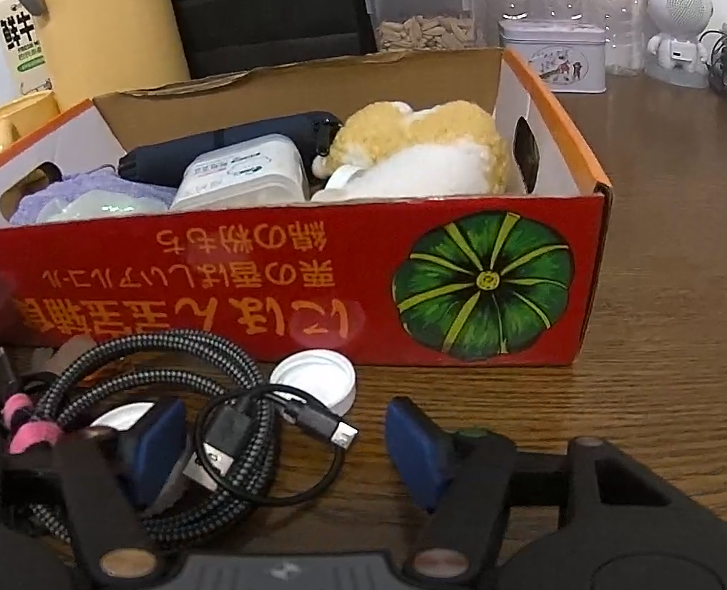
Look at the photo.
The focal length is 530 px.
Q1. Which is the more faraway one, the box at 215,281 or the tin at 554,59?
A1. the tin

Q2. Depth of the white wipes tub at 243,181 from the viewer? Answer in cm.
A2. 22.2 centimeters

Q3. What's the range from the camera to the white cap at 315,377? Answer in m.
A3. 0.185 meters

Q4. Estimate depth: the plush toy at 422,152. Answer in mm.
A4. 230 millimeters

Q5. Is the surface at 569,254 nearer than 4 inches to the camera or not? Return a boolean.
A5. false

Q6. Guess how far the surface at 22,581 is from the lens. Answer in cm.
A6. 4.4 centimeters

